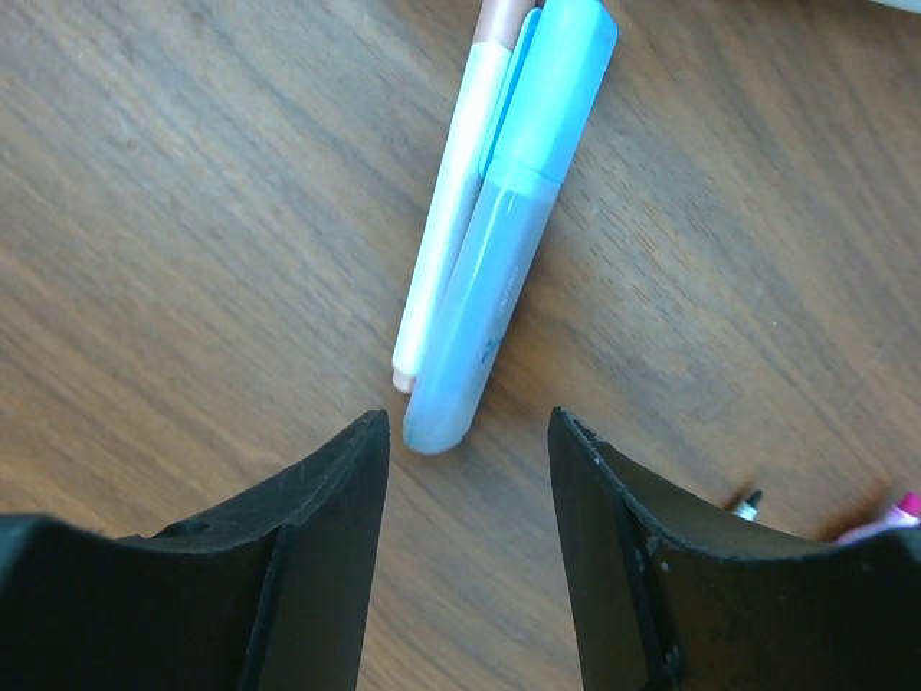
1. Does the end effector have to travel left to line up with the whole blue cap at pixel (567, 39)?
nope
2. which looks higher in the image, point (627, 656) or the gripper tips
the gripper tips
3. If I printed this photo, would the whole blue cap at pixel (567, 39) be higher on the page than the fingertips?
yep
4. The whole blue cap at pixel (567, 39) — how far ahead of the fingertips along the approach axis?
0.054 meters
